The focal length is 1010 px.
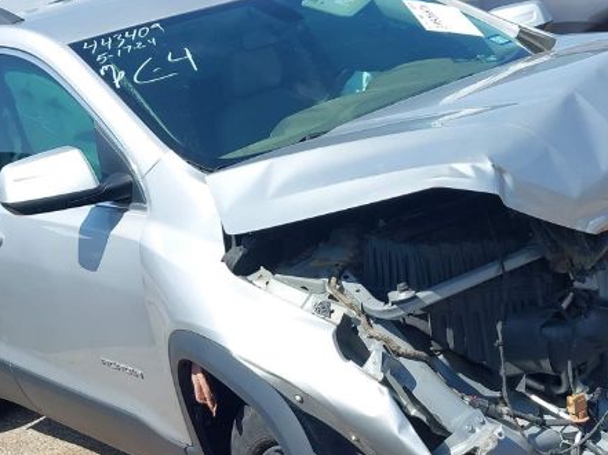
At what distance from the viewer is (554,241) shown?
2487 mm

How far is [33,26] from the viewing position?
390 centimetres

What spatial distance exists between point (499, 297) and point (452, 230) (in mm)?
219

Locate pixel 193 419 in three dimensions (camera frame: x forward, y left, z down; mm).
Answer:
(3278, 354, 620)

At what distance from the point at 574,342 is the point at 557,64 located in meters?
1.21

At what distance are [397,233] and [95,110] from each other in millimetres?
1279

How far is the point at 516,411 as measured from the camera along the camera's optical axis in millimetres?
2484

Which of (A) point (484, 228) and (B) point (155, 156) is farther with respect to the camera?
(B) point (155, 156)

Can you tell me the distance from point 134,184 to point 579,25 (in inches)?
171

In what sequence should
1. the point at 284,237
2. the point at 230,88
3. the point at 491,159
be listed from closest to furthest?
the point at 491,159 → the point at 284,237 → the point at 230,88

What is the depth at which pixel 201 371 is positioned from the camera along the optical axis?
3.16 meters

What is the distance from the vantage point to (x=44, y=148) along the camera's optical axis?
152 inches

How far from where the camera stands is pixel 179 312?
10.1 feet

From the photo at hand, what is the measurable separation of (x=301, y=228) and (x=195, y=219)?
379mm

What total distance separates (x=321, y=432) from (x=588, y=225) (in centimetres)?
88

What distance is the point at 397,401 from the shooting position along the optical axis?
2.42 m

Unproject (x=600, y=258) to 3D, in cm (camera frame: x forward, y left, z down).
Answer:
(249, -74, 8)

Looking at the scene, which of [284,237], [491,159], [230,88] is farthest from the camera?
[230,88]

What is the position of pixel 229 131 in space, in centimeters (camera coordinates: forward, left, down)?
(336, 24, -31)

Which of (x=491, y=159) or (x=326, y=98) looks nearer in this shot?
(x=491, y=159)

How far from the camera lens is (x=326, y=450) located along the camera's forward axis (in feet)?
8.65

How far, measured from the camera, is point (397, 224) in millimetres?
2703

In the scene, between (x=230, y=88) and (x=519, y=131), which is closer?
(x=519, y=131)
